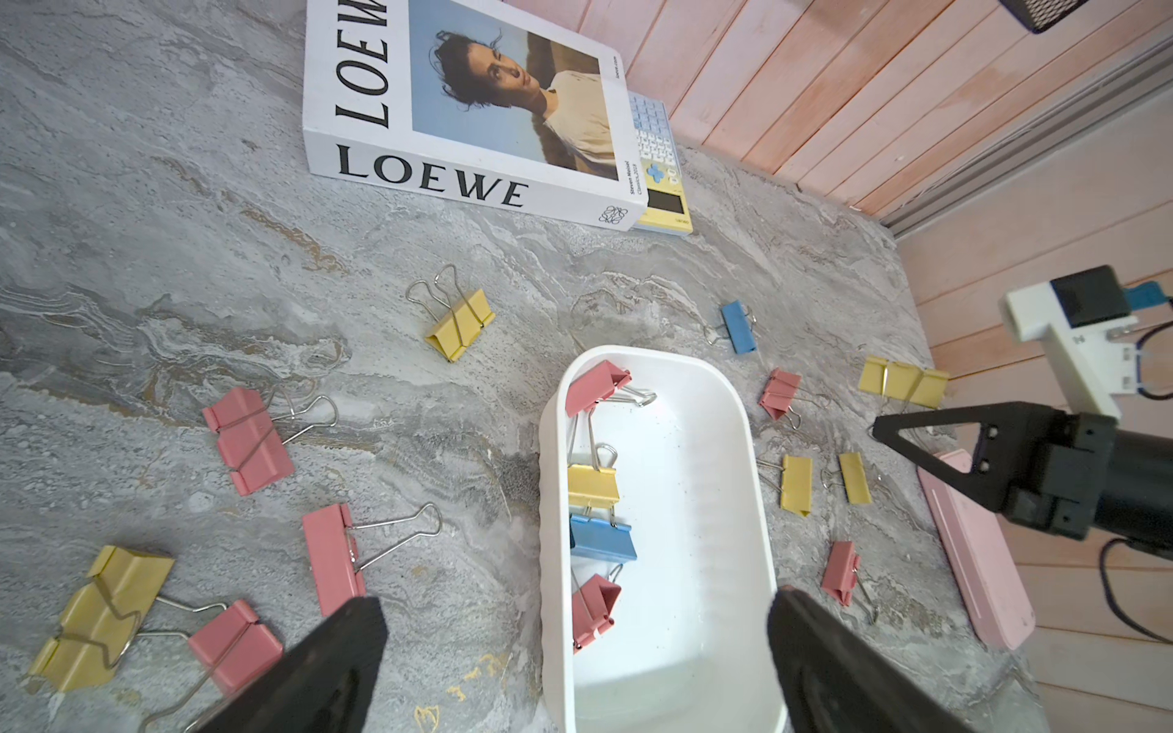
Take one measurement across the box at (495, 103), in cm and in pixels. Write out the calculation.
Physical size ≈ 26.1 cm
Endpoints: (305, 69), (634, 129)
Size in the image = √((634 − 305)² + (129 − 69)²) = 334 px
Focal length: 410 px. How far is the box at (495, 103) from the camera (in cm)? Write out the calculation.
Depth = focal length × physical size / size in the image = 410 × 26.1 / 334 = 32.0 cm
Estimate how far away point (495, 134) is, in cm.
31.9
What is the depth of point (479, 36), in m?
0.338
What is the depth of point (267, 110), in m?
0.291
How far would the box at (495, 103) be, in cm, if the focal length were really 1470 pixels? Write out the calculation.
Depth = focal length × physical size / size in the image = 1470 × 26.1 / 334 = 114.9 cm
